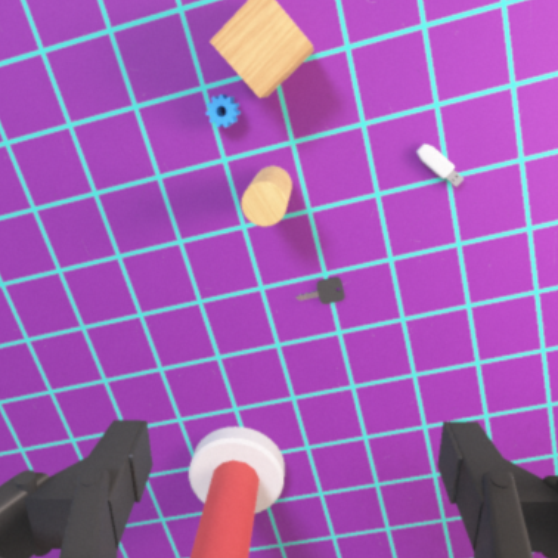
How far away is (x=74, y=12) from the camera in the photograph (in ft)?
1.30

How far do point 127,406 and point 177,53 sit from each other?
317 mm

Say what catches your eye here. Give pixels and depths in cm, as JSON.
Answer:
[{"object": "plug", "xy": [439, 164], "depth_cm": 40.4}, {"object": "gear", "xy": [219, 115], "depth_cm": 39.7}, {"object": "key", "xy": [326, 291], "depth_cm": 45.2}, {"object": "block", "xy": [263, 43], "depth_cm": 33.6}, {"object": "cylinder", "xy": [267, 197], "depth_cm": 35.6}]

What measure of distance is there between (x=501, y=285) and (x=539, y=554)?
29.6 cm

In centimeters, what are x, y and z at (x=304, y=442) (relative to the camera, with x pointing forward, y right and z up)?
(50.9, 2.5, -15.5)

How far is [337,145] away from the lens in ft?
1.36

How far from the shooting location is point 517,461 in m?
0.50

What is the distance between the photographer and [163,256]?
1.493 feet

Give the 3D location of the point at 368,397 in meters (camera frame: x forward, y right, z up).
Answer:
(0.488, 0.082, -0.109)

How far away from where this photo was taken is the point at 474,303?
1.476ft

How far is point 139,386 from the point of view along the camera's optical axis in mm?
501

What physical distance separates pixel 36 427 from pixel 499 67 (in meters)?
0.52

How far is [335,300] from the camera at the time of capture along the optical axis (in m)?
0.46

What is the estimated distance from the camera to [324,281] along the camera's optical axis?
0.45 m
